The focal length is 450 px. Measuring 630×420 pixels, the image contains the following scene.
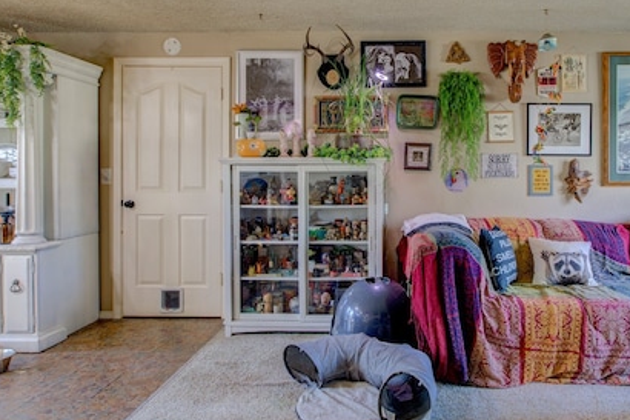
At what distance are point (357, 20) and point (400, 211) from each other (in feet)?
4.94

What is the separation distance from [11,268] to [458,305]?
2.91 m

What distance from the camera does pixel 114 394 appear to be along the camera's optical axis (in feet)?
8.93

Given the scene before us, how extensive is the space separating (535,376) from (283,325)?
174 cm

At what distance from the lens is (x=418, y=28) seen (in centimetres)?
333

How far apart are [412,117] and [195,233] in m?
1.98

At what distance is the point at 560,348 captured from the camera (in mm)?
2439

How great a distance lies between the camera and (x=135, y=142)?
388cm

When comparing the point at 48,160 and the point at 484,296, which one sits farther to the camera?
the point at 48,160

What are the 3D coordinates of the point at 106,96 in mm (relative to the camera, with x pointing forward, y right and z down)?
(3889, -1660, -944)

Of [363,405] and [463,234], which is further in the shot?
[463,234]

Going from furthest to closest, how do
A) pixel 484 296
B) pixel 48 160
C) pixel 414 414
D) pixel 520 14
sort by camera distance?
pixel 48 160 → pixel 520 14 → pixel 484 296 → pixel 414 414

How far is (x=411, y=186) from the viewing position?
11.7 ft

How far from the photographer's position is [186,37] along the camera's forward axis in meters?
3.74

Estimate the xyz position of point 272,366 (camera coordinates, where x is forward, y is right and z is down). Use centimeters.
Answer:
(290, -23, 94)

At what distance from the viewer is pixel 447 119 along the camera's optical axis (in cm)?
341

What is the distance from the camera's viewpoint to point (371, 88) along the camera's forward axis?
11.2 feet

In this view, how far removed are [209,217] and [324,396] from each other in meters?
1.91

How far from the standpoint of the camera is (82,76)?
3.62m

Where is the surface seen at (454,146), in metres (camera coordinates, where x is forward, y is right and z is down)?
(3.46, 1.12, -0.51)

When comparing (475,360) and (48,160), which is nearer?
(475,360)

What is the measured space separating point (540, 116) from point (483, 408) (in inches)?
88.7

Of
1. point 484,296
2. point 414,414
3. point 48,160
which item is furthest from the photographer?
point 48,160
